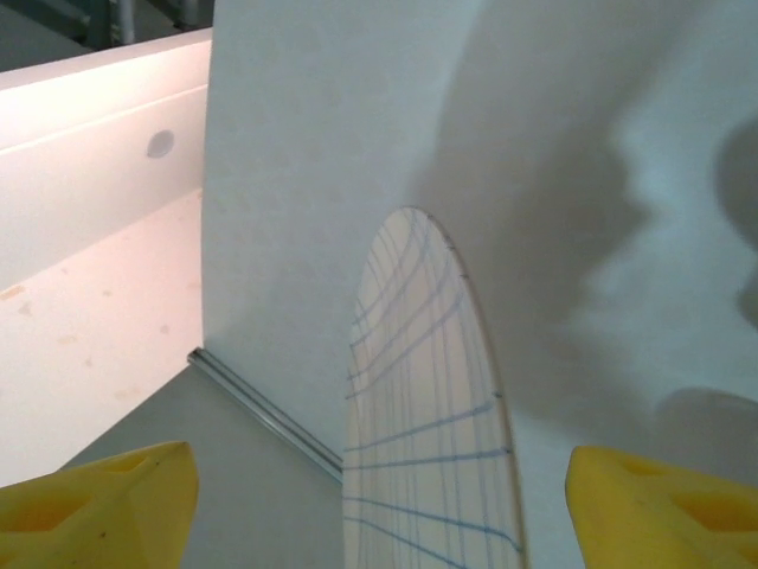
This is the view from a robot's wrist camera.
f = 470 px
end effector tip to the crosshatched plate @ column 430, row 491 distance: 3.1 inches.
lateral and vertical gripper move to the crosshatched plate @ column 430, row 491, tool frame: 0.7 inches to the right, 2.3 inches down.
